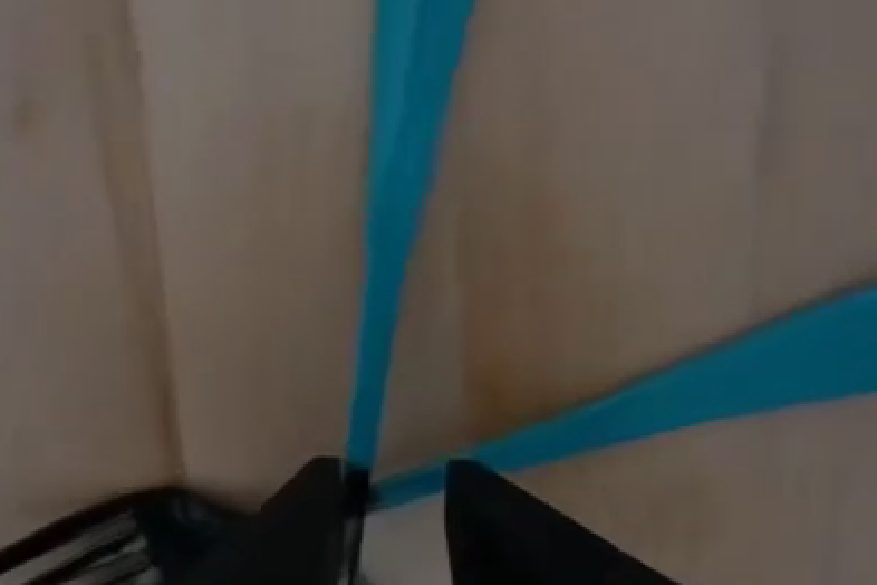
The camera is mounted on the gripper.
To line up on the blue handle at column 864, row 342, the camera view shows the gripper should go up.
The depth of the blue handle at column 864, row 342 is 122 millimeters.
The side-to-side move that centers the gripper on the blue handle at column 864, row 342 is 80 millimeters to the right.
